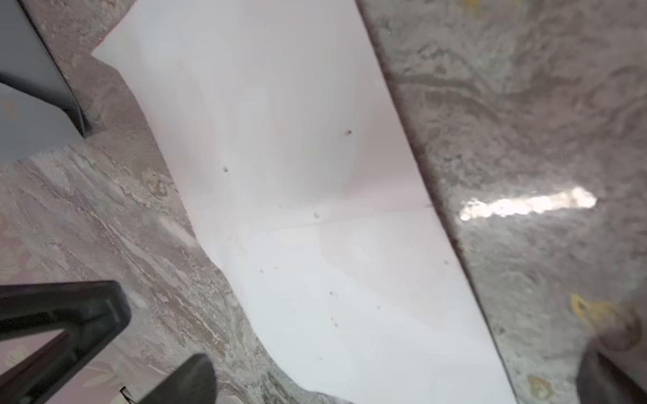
What depth does the camera see the point at 565,76 at, in centimetres? Round it.
6cm
Is the point at 4,62 less than 13cm from the camera? Write 1 for yes and 0 for no.
0
Is the point at 249,205 in excess of 30cm from the lens? Write 1 for yes and 0 for no.
0
Is the distance from the camera to the point at 614,224 greater than the distance to the point at 418,158? Write 1 for yes and 0 for no.
0
The point at 54,20 is it farther from camera than the point at 527,352? Write 1 for yes and 0 for no.
1
how far between the point at 418,158 and the point at 249,205
In centimetres, please. Round it.
9cm
